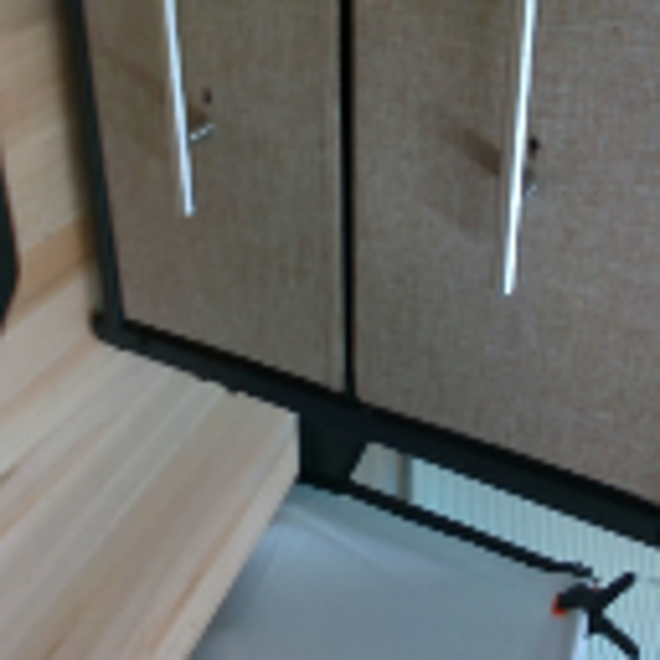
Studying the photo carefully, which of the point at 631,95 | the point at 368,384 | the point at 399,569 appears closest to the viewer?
the point at 631,95

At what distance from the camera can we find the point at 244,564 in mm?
858

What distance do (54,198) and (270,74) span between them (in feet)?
0.674

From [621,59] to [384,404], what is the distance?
0.208 meters

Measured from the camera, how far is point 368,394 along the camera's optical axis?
428 mm

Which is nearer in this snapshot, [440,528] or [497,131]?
[497,131]

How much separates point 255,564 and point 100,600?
11.75 inches

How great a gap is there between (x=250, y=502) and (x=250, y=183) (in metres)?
0.464

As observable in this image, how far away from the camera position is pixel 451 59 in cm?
33.5

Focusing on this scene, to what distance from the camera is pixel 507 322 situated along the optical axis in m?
0.364

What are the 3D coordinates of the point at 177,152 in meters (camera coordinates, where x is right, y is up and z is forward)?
(-0.101, 0.087, 0.423)

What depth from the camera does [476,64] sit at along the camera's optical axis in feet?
1.080

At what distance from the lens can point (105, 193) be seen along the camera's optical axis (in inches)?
19.30

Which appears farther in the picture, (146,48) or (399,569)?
(399,569)

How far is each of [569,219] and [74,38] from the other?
34.8 cm

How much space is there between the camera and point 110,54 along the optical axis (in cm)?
44.8

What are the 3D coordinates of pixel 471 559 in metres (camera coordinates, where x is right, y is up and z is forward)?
(0.203, -0.250, 0.922)

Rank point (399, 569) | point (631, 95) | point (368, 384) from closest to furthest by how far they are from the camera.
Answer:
point (631, 95) → point (368, 384) → point (399, 569)

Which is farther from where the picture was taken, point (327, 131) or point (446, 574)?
point (446, 574)

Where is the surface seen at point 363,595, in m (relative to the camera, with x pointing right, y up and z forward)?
(0.043, -0.266, 0.848)

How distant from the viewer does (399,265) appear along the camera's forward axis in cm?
38.6

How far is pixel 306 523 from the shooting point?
0.922 metres

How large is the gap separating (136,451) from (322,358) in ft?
0.839
